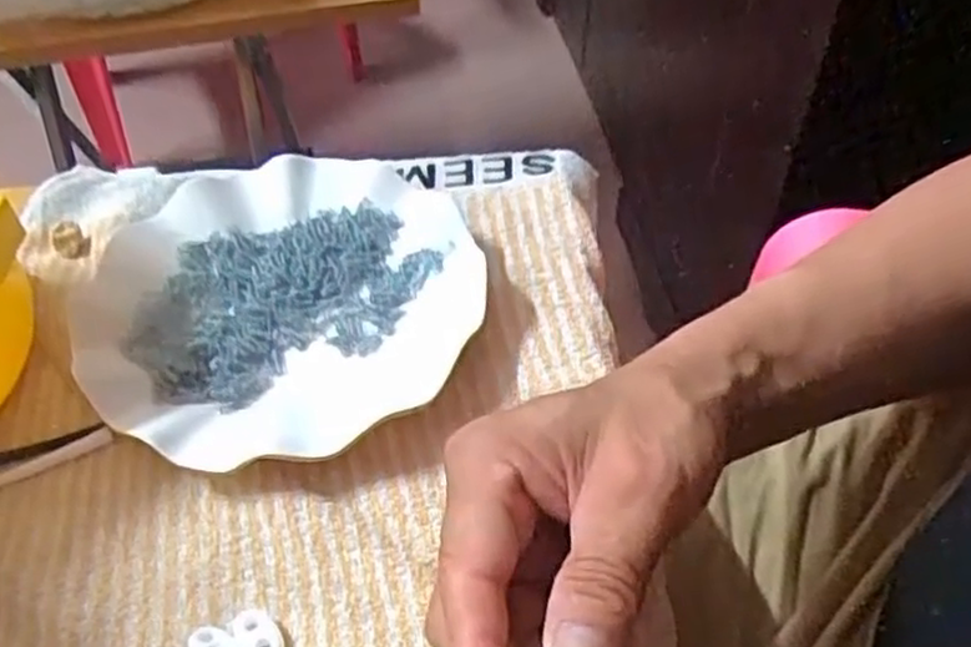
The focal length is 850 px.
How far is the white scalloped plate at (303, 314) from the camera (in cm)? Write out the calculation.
Edges: (69, 309), (486, 309)
Real size ≈ 19.6 cm
Size in the image = 486 - 69 = 417 px
Distance from the camera = focal length × real size / size in the image = 850 × 19.6 / 417 = 40.0 cm
